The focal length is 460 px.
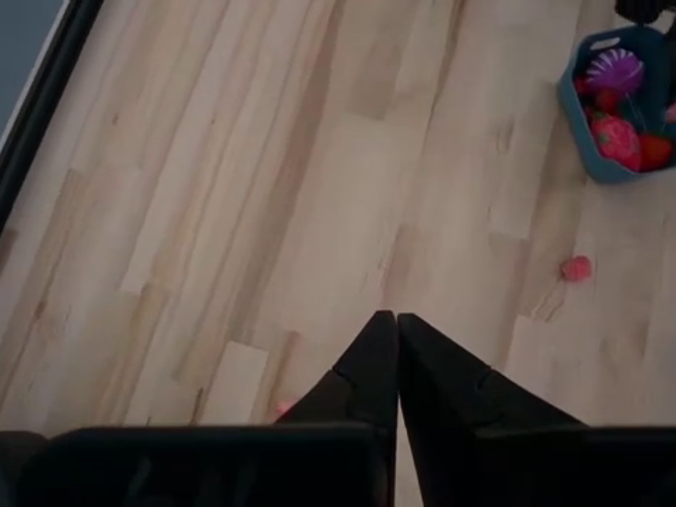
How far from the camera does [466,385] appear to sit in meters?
0.068

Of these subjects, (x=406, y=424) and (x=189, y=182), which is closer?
(x=406, y=424)

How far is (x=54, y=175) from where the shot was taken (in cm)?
48.1

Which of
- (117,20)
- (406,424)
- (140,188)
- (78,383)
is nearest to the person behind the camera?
(406,424)

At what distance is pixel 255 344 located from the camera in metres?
0.453

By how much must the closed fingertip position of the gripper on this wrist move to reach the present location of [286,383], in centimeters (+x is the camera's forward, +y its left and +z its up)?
(33.7, 6.4, -10.7)

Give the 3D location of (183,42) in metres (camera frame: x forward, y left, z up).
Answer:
(0.512, 0.171, 0.234)

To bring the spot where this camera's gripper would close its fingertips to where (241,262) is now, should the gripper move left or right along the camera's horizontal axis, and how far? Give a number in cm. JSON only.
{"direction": "left", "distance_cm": 11.2}

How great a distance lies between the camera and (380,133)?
49.6 centimetres

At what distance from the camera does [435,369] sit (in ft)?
0.245

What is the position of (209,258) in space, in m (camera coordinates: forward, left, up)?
(0.468, 0.131, -0.005)

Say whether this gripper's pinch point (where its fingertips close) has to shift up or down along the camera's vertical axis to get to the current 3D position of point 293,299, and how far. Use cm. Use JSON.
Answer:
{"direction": "down", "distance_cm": 2.6}

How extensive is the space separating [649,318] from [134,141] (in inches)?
22.67

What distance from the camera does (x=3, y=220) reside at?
1.531 ft

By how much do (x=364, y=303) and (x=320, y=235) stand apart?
83mm

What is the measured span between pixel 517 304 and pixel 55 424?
1.531 feet

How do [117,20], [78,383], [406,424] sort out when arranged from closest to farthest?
[406,424], [78,383], [117,20]

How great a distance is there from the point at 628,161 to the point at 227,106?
16.72 inches

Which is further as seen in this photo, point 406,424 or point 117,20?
point 117,20

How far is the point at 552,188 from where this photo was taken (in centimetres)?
48.8

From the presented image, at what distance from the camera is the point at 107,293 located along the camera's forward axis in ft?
1.506

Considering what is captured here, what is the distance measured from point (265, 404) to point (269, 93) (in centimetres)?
32.7

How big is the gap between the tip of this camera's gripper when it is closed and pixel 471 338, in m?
0.375

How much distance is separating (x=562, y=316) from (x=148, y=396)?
0.422 metres

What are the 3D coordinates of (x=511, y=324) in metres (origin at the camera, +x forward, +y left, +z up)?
(0.460, -0.178, -0.073)

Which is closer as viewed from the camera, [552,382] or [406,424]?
[406,424]

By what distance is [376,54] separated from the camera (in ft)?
1.682
